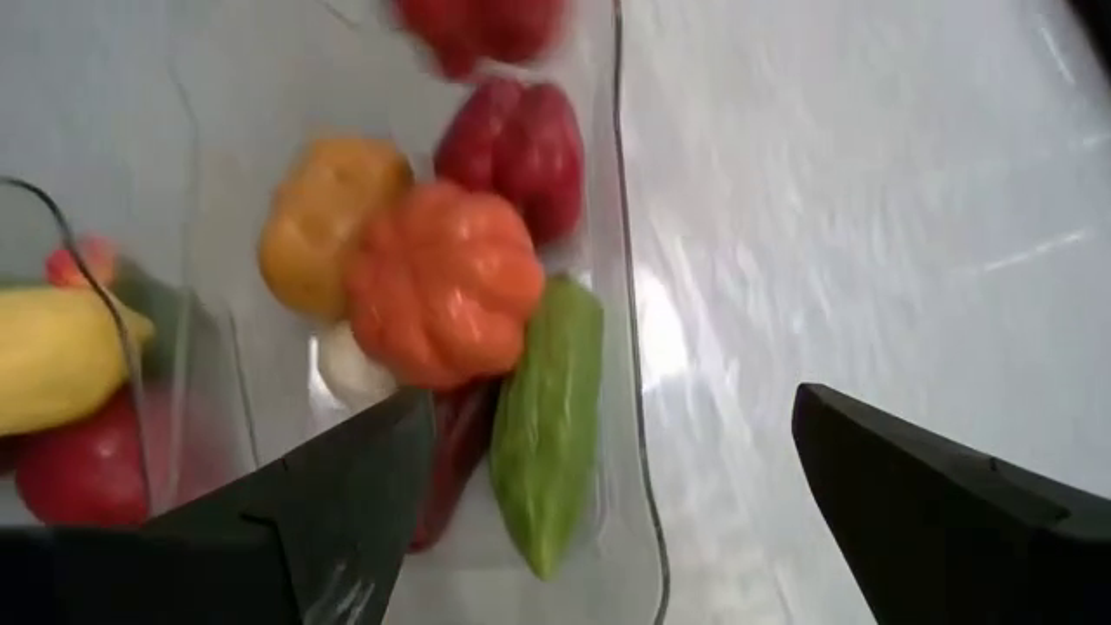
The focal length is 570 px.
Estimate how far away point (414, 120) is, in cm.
32.9
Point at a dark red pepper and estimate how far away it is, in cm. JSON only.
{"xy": [514, 151], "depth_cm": 24.9}
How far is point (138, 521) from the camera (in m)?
0.227
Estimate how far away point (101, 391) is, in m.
0.207
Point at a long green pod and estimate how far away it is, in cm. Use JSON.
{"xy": [547, 419], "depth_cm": 24.1}
